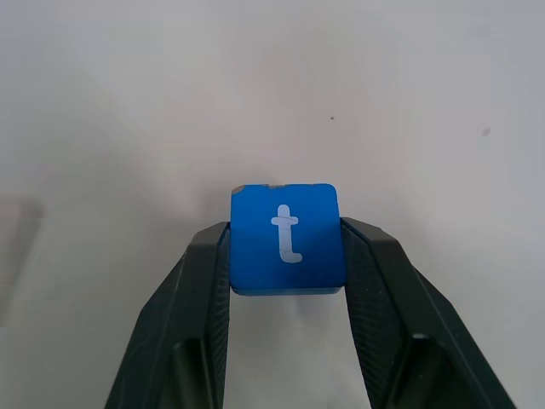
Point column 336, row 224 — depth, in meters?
Around 0.095 m.
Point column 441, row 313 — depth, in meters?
Around 0.062 m.
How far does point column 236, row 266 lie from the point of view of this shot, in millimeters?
Around 91 mm.
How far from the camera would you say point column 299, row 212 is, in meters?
Around 0.097 m.
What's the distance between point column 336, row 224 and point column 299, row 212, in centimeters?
Around 1.1 cm.
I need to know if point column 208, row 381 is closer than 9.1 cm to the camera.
Yep.
